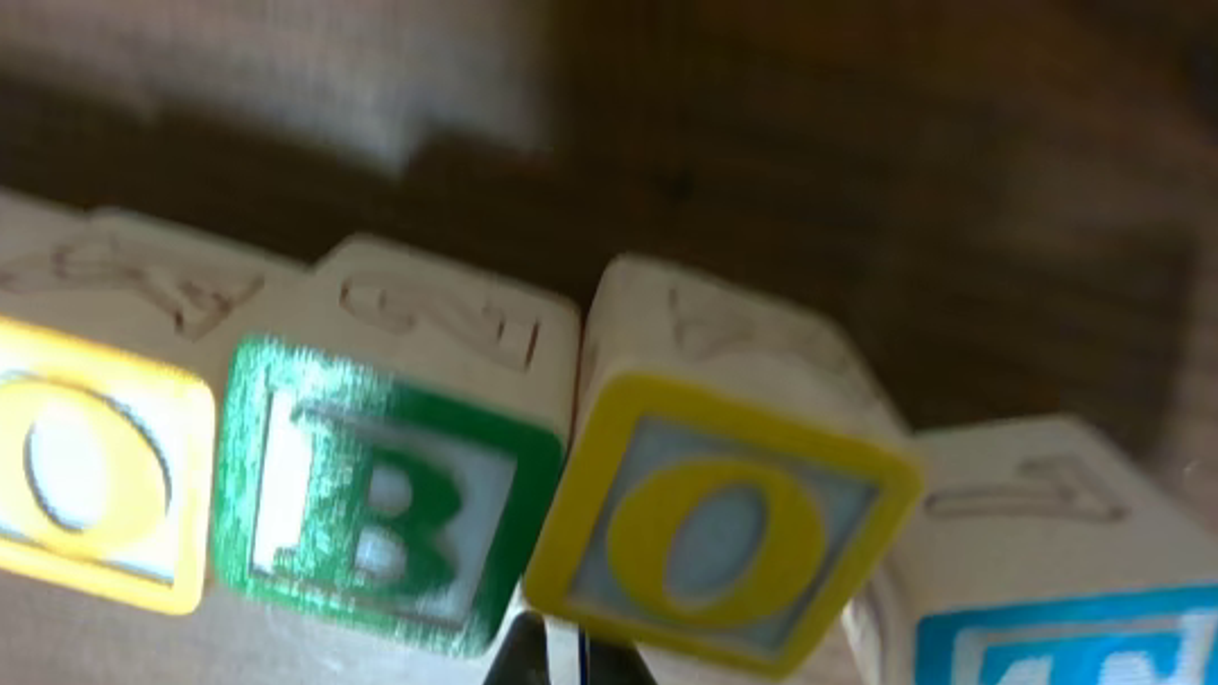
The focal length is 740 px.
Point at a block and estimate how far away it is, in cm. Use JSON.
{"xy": [737, 498], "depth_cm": 6.5}
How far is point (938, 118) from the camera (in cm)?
7.8
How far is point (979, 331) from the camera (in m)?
0.09
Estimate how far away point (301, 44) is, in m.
0.08
